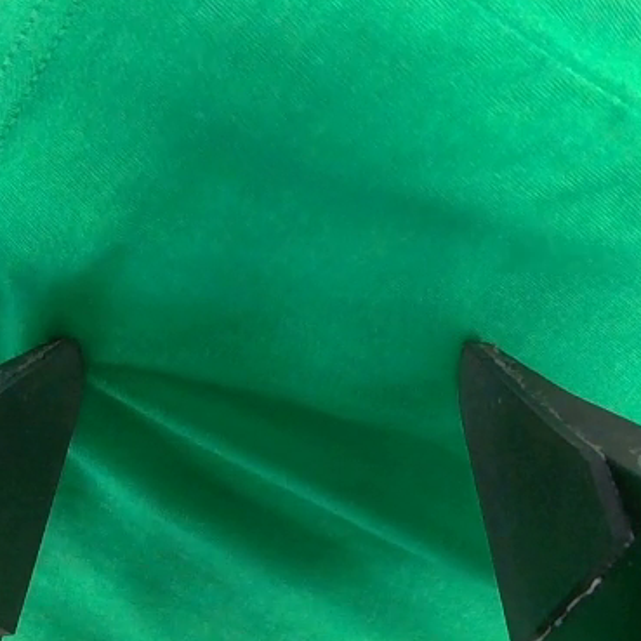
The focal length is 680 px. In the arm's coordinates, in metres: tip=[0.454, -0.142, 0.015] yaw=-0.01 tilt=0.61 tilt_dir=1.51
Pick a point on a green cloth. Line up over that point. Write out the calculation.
Green cloth: pixel (270, 125)
Where the gripper would land: (264, 349)
Error right in the picture ≈ 0.002 m
Error up in the picture ≈ 0.049 m
Picture right, in the arm's axes = (cos(yaw), sin(yaw)) = (cos(-0.01), sin(-0.01)) = (1.000, -0.010)
Picture up, in the arm's axes = (-sin(yaw), cos(yaw)) = (0.010, 1.000)
Move = error right × picture right + error up × picture up = 0.002 × (1.000, -0.010) + 0.049 × (0.010, 1.000) = (0.002, 0.049) m
Target = tip + move = (0.454, -0.142) + (0.002, 0.049) = (0.456, -0.093) m
Length of the move = √(0.002² + 0.049²) = 0.049 m
Lined up to begin with (within 0.02 m)? 0.049 ≥ 0.02, so no
